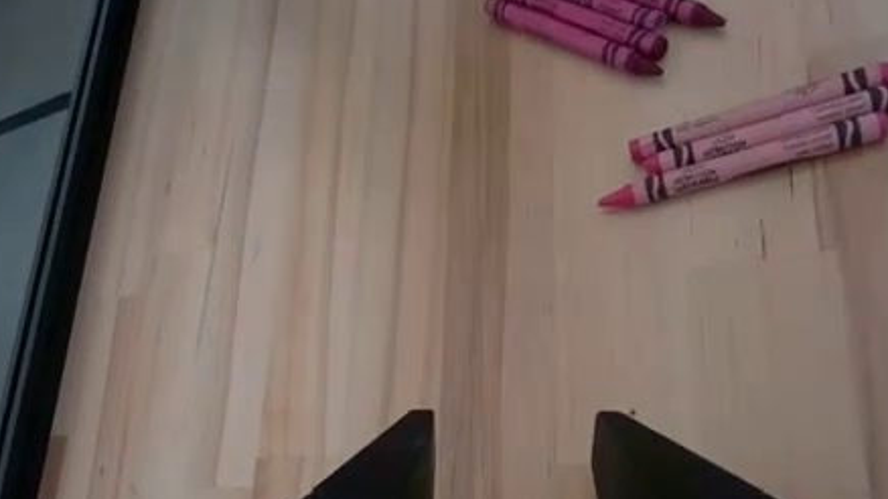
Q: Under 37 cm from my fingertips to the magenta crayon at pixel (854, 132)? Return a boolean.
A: True
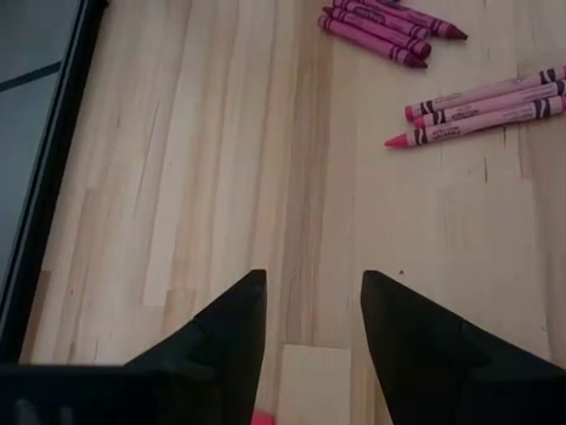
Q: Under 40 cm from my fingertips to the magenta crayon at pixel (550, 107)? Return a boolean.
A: True
